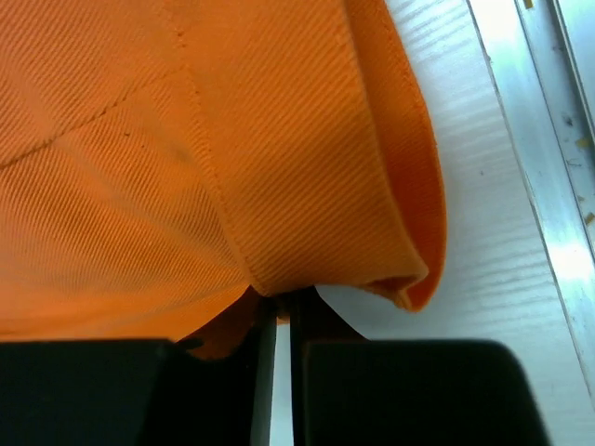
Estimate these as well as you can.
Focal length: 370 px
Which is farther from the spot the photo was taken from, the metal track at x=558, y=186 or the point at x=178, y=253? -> the point at x=178, y=253
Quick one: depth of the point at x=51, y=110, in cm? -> 12.5 centimetres
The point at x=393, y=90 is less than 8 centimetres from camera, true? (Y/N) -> N
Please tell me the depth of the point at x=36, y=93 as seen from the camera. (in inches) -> 4.8 inches
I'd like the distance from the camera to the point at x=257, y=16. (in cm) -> 9.0 centimetres
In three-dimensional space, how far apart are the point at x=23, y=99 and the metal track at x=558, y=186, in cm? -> 18.1 centimetres
